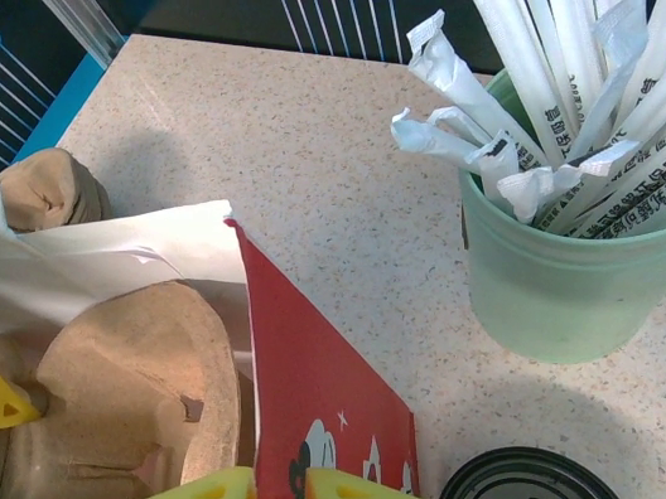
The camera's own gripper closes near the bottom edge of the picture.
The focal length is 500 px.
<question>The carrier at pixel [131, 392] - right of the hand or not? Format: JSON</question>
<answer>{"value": false}</answer>
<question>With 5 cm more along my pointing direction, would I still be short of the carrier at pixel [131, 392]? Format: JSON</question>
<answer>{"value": true}</answer>
